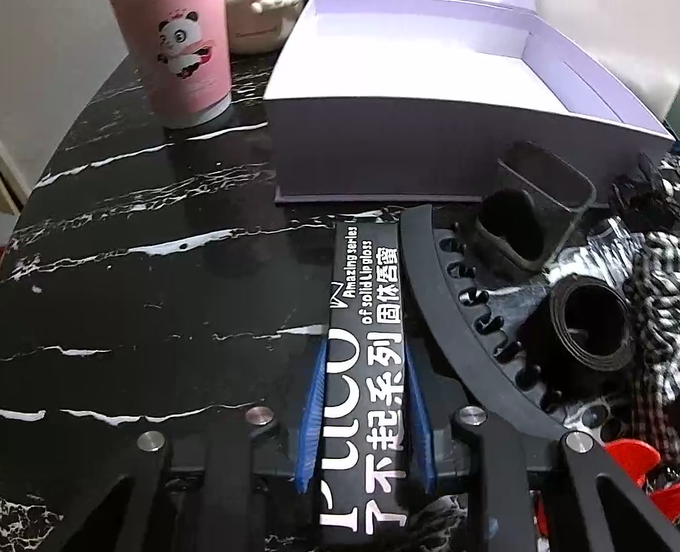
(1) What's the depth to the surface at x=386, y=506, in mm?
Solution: 86 millimeters
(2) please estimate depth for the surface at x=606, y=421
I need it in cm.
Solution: 10.8 centimeters
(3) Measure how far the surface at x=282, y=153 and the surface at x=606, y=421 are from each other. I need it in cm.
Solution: 18.4 centimeters
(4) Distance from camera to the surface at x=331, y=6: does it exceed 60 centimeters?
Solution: no
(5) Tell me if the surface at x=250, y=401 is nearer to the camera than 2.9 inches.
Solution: no
